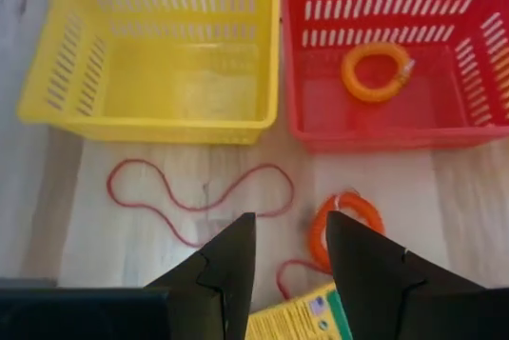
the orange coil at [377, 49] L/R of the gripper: right
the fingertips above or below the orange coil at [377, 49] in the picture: below
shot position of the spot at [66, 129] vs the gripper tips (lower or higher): higher
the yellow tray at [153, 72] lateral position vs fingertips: 10.2 cm left
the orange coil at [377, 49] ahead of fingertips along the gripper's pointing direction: 16.1 cm
